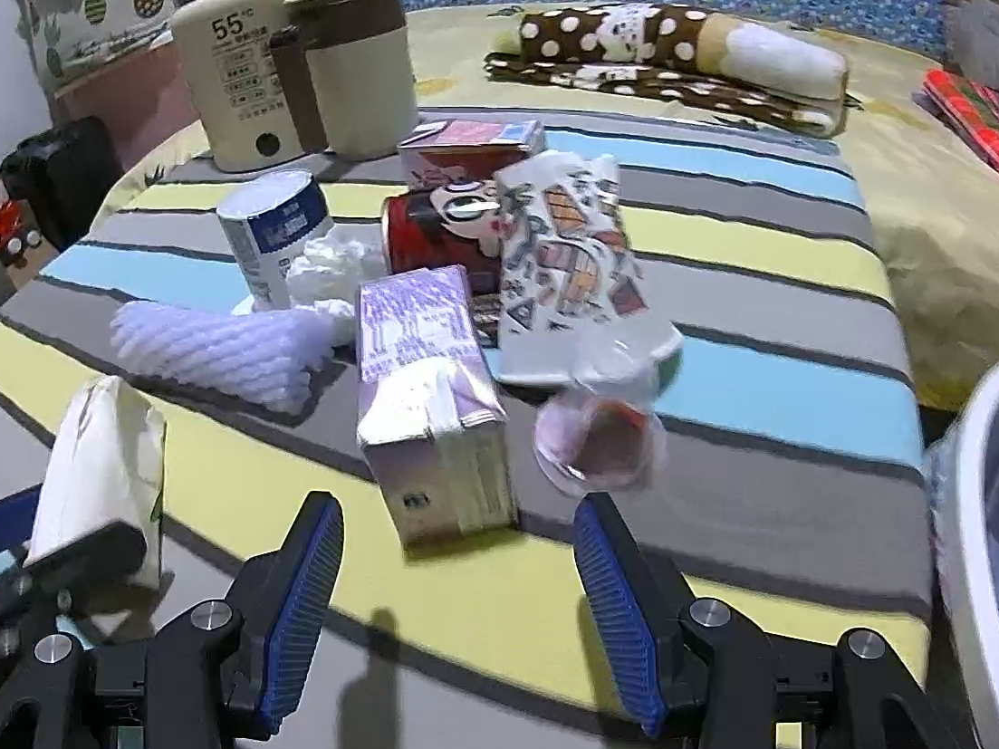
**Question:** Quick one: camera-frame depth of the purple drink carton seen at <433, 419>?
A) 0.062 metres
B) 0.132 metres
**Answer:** B

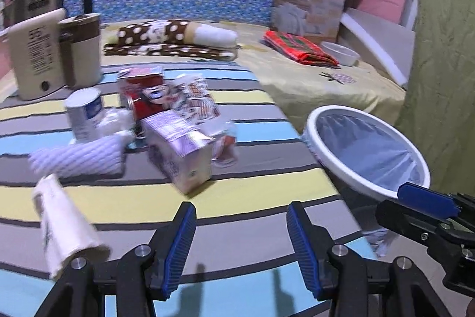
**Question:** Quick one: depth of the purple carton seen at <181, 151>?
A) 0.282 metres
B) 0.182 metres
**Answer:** B

